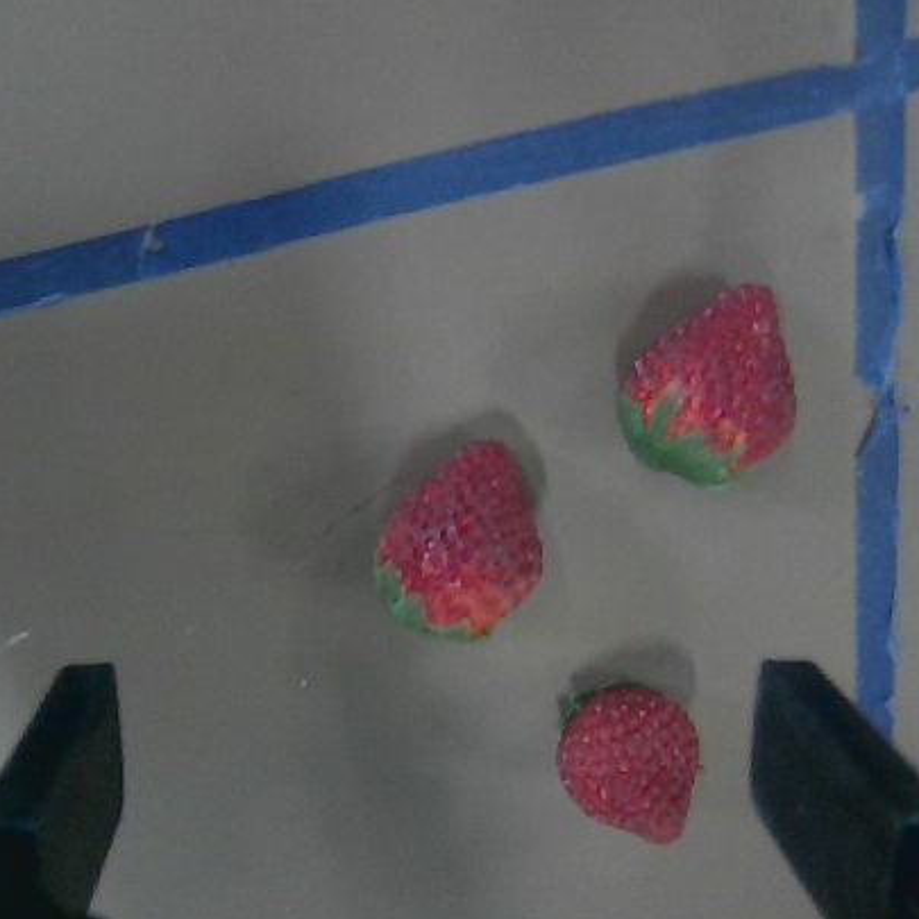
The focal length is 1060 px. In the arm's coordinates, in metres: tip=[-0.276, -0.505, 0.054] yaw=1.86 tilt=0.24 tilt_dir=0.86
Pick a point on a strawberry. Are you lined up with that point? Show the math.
Strawberry: pixel (459, 554)
Going straight down, the gripper lands at: (389, 538)
Error right in the picture: about 0.012 m
Error up in the picture: about -0.001 m
Picture right, in the arm's axes = (cos(yaw), sin(yaw)) = (cos(1.86), sin(1.86)) = (-0.285, 0.958)
Picture up, in the arm's axes = (-sin(yaw), cos(yaw)) = (-0.958, -0.285)
Move = error right * picture right + error up * picture up = 0.012 * (-0.285, 0.958) + (-0.001) * (-0.958, -0.285) = (-0.002, 0.012) m
Goal = tip + move = (-0.276, -0.505) + (-0.002, 0.012) = (-0.278, -0.493) m
Length of the move = sqrt((-0.002)^2 + 0.012^2) = 0.012 m
Lined up (within 0.02 m)? 0.012 < 0.02, so yes
